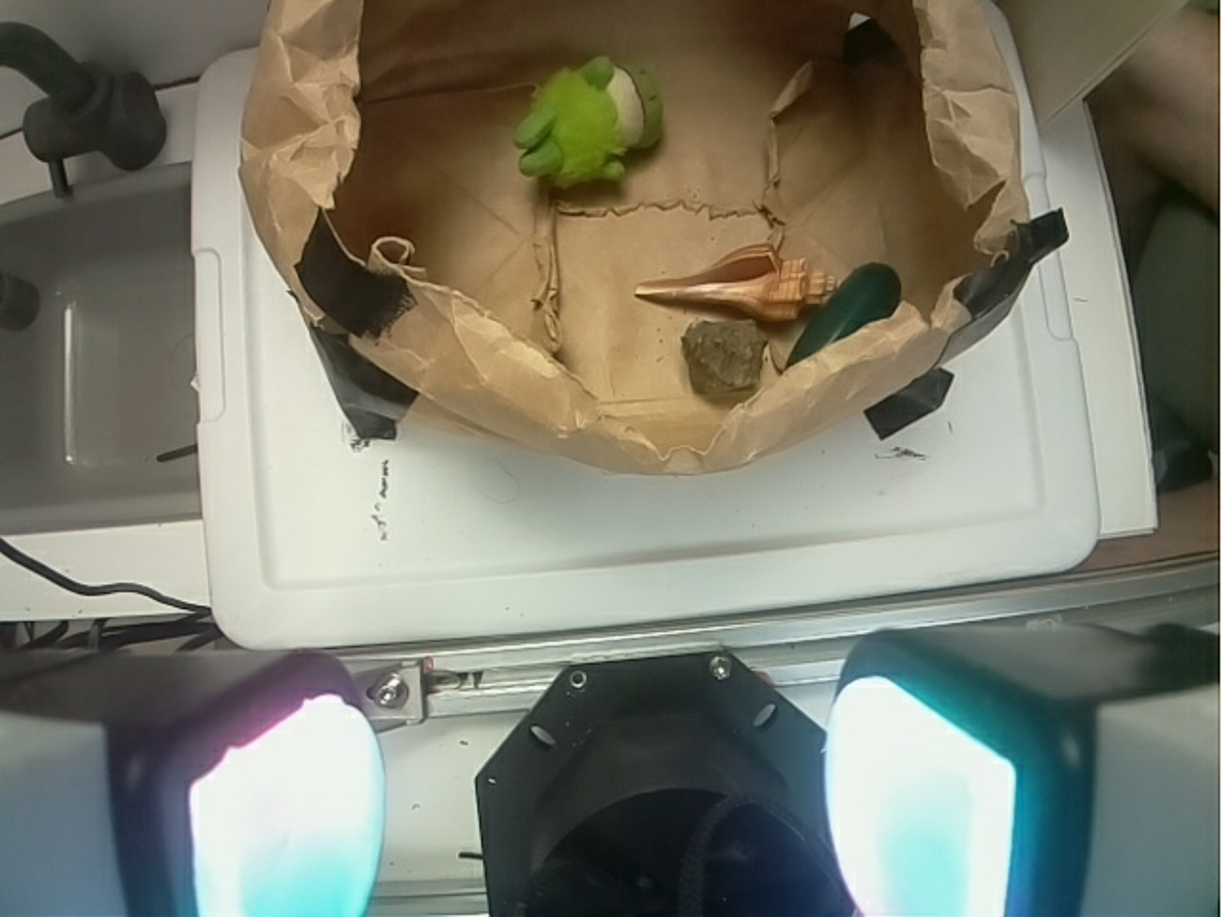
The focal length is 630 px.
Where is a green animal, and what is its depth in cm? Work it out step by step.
Pixel: (596, 113)
Edge pixels: (580, 68), (596, 178)
Size in the image = sqrt((596 - 580)^2 + (178 - 68)^2) = 111 px
Real size: about 4.7 cm
Distance = focal length * real size / size in the image = 630 * 4.7 / 111 = 26.7 cm
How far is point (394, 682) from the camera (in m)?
0.27
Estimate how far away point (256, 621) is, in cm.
27.8
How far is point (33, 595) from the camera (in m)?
0.29
